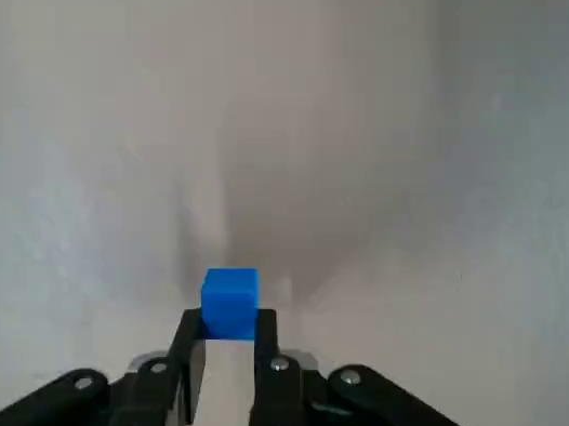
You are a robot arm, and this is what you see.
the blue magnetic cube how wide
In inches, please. 0.8
